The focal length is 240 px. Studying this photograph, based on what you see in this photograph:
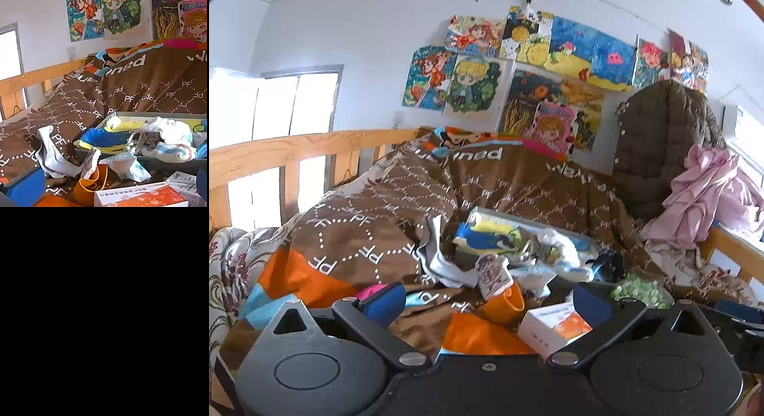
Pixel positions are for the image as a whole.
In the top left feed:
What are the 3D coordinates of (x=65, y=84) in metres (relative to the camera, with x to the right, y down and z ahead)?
(-0.164, -0.085, 1.019)

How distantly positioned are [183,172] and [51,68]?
80.8 centimetres

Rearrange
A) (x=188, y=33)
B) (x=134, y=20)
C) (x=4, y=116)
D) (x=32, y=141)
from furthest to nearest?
(x=134, y=20) → (x=188, y=33) → (x=4, y=116) → (x=32, y=141)

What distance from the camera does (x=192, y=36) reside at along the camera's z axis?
4.109 feet

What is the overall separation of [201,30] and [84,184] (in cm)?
116.0

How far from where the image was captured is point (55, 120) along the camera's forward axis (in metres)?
0.665

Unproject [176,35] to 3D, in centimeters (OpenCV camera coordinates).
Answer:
(42.2, -40.1, 130.0)

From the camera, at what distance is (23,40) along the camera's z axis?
5.772ft

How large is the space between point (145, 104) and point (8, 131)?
446 mm

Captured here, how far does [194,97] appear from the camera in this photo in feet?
2.524

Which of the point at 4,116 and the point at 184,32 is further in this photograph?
the point at 184,32

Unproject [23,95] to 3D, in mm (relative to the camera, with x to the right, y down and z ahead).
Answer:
(-316, -32, 898)

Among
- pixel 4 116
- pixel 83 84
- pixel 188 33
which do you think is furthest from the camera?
pixel 188 33

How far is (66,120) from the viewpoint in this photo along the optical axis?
66.5 centimetres

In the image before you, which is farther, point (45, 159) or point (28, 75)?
point (28, 75)

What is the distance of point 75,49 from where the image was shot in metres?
1.593

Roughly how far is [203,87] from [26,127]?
600mm

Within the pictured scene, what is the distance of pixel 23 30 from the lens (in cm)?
173.5

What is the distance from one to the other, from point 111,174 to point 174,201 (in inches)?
6.43

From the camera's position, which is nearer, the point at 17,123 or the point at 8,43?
the point at 17,123

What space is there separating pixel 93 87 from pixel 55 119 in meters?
0.353

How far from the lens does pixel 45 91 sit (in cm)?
103.5

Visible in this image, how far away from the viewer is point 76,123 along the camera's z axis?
2.216ft
